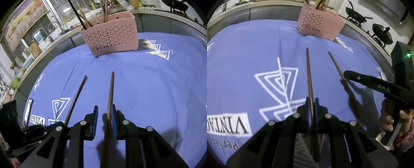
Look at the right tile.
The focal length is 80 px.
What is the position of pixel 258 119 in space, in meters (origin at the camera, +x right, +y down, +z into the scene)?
(-0.072, 0.051, 0.084)

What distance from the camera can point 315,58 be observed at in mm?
189

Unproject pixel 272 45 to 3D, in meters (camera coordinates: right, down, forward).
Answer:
(-0.094, -0.087, 0.160)

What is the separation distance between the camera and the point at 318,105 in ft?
0.323

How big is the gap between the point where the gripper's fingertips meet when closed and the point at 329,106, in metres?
0.035

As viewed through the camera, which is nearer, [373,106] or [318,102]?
[318,102]

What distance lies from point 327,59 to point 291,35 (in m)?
0.133

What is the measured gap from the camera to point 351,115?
14.4 cm

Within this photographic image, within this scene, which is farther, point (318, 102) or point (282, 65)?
point (282, 65)

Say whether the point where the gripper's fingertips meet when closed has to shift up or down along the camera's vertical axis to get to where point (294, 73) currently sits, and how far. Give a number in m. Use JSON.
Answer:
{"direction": "up", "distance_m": 0.051}

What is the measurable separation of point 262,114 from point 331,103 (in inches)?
4.62

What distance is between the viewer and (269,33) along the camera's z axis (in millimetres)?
182

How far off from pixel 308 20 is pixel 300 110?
0.243 meters

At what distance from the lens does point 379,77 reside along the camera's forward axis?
0.333 metres

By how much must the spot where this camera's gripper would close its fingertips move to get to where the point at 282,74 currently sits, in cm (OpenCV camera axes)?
(-5.1, -4.8, 0.3)

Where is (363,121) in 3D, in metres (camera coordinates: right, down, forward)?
(0.124, 0.093, 0.146)

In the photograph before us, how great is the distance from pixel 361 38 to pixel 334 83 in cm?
70.9

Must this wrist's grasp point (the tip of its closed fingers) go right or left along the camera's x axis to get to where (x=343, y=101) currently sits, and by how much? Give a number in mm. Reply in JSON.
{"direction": "right", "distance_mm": 67}

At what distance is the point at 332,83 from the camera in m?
0.168

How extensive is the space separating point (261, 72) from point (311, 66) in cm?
10.2

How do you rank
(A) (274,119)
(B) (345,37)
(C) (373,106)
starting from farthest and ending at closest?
(B) (345,37) → (C) (373,106) → (A) (274,119)

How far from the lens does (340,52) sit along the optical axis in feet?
0.849

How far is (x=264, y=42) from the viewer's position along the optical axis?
0.157 m

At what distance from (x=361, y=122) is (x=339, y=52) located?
0.234 m

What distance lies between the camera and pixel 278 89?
0.117 metres

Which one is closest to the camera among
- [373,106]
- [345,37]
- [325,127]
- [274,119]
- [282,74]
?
[325,127]

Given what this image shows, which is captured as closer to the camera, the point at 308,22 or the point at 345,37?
the point at 308,22
